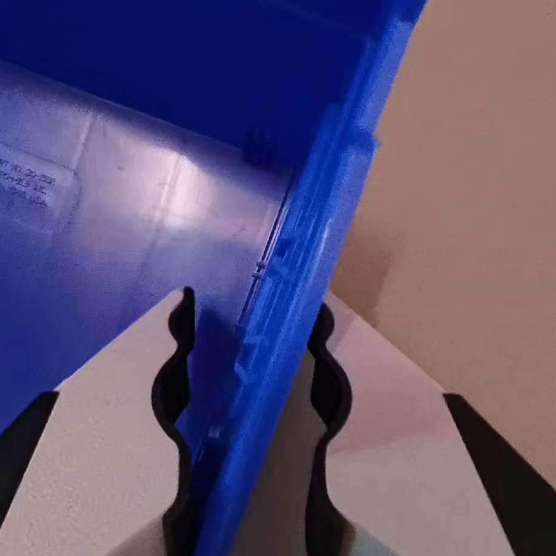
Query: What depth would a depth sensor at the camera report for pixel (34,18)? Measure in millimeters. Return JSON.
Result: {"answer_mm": 145}
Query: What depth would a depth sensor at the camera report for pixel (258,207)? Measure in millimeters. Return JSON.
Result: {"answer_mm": 182}
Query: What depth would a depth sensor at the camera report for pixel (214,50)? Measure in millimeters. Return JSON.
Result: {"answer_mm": 131}
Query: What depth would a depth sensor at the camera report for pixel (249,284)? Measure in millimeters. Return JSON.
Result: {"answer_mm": 179}
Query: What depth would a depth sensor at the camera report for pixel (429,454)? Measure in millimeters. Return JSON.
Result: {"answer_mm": 78}
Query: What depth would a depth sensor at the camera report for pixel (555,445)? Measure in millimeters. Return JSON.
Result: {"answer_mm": 203}
